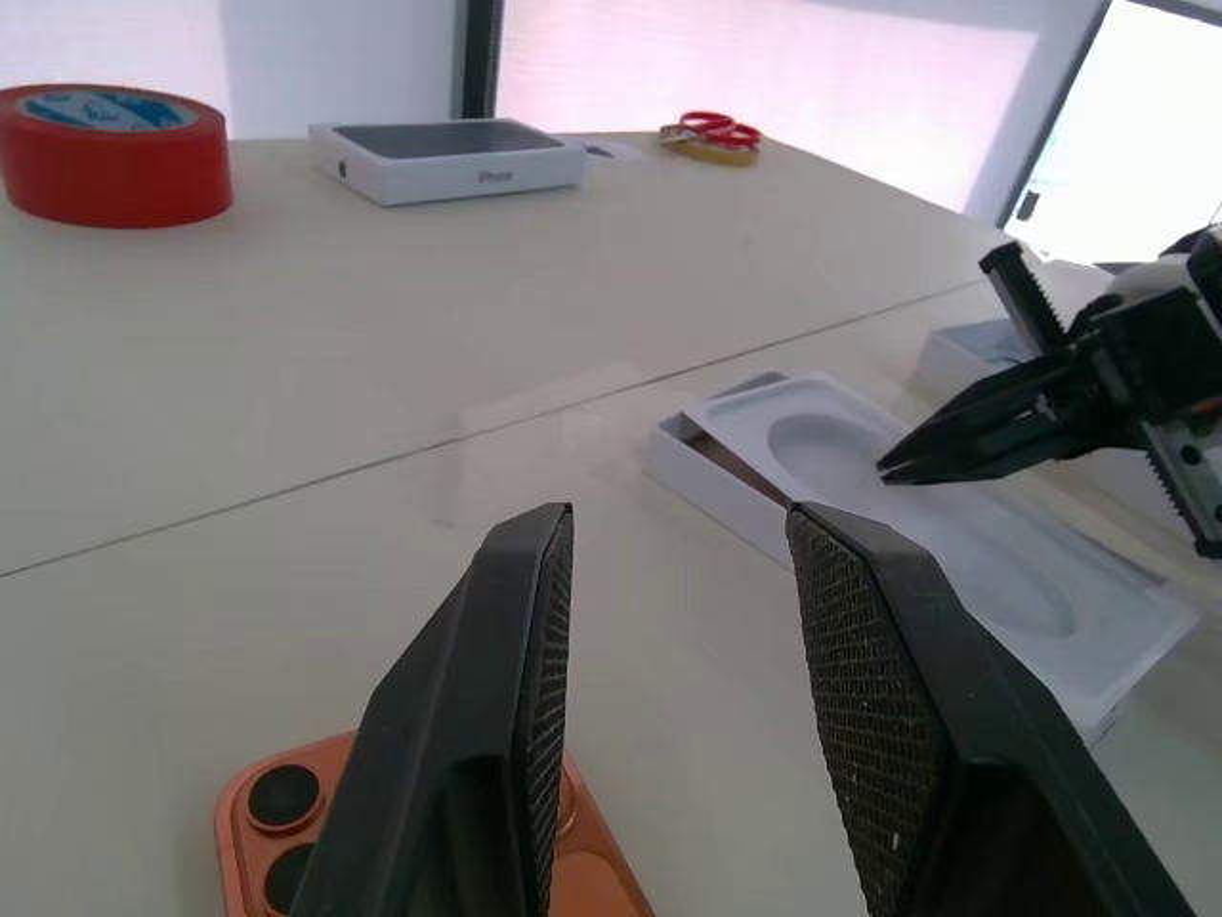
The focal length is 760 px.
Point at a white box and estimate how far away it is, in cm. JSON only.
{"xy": [396, 163], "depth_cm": 49.3}
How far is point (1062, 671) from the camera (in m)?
0.228
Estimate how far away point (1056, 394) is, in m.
0.272
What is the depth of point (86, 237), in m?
0.397
